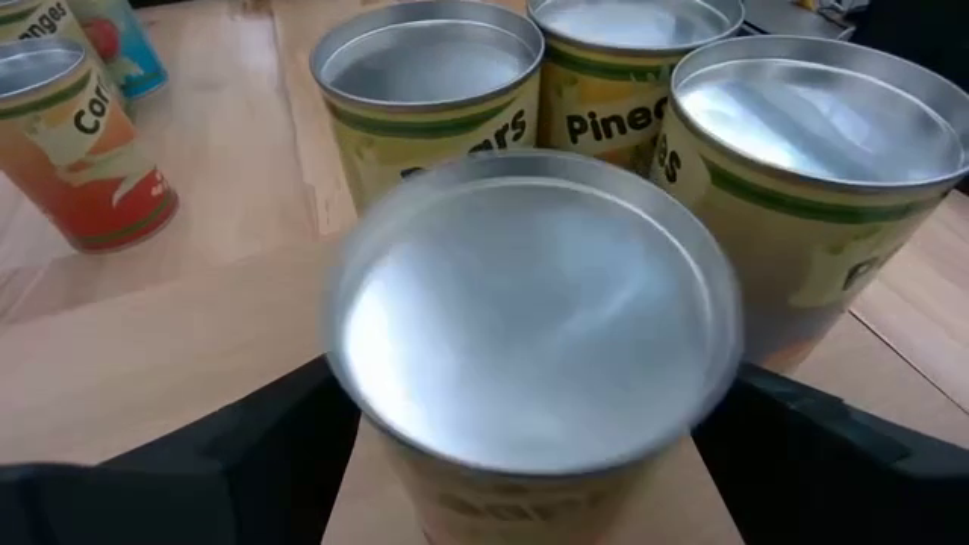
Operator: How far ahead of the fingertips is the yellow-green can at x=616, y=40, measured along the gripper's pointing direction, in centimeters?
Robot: 6.6 centimeters
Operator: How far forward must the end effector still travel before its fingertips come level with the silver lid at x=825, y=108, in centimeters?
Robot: 2.9 centimeters
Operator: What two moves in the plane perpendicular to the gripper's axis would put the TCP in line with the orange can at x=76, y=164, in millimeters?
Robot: 223 millimeters to the left / 21 millimeters up
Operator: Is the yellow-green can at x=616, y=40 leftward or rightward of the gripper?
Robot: right
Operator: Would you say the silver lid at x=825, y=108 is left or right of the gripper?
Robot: right
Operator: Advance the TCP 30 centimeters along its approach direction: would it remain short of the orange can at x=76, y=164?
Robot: no
